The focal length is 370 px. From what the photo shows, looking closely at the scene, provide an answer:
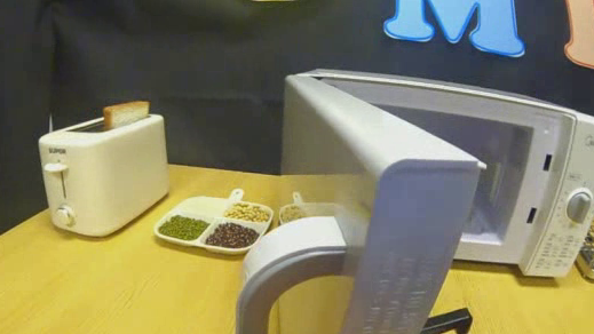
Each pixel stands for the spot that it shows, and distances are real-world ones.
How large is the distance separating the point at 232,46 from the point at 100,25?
1.144 feet

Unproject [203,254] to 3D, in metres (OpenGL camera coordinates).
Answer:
(-0.115, -0.124, -0.442)

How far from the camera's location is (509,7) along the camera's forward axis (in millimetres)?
687

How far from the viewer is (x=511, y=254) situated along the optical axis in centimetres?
41.8

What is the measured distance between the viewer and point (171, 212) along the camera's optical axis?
54.2 centimetres

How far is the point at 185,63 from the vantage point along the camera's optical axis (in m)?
0.81

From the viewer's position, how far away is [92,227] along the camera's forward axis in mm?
449

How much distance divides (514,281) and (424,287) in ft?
1.28

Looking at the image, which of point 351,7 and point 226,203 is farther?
point 351,7

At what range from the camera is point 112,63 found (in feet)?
2.64

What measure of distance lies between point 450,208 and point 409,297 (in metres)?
0.04

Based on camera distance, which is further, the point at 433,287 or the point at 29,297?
the point at 29,297

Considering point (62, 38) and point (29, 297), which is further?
point (62, 38)

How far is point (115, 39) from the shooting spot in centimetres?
79.1

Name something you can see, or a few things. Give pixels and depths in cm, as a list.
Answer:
- door handle (262, 301): 11.6 cm
- toaster (104, 173): 44.5 cm
- table (41, 316): 28.5 cm
- microwave (522, 167): 39.5 cm

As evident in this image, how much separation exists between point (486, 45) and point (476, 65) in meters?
0.06

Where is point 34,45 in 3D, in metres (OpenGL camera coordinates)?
(-0.621, 0.372, -0.715)

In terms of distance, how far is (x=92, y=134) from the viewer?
1.480ft
